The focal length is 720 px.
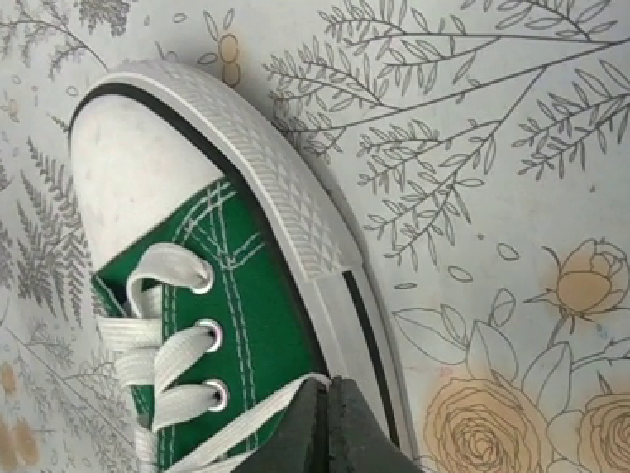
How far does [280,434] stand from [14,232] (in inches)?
12.05

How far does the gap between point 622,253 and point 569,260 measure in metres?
0.013

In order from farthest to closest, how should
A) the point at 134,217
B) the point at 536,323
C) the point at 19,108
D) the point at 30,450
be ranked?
the point at 30,450 → the point at 19,108 → the point at 134,217 → the point at 536,323

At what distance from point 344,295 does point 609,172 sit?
76mm

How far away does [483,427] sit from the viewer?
188mm

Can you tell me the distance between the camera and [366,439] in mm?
105

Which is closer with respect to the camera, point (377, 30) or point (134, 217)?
point (377, 30)

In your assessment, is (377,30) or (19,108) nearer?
(377,30)

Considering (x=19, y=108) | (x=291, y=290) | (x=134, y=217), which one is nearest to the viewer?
(x=291, y=290)

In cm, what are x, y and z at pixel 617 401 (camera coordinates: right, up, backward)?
(7.1, -3.8, -16.1)

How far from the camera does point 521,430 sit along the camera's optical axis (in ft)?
0.591

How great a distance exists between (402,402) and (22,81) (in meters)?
0.241

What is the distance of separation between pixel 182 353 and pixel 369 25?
0.103 metres

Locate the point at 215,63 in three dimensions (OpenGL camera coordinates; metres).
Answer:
(-0.033, 0.056, -0.244)

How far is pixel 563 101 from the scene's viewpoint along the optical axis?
0.163 meters

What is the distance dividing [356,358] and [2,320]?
0.282 m

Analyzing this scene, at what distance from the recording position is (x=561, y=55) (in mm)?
161

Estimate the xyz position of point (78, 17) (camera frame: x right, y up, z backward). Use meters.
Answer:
(-0.095, 0.087, -0.298)

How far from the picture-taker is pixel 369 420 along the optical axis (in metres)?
0.114

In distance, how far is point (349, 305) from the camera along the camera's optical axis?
0.198m

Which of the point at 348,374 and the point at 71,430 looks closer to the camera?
the point at 348,374

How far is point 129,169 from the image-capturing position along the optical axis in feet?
0.705

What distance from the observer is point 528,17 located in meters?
0.166
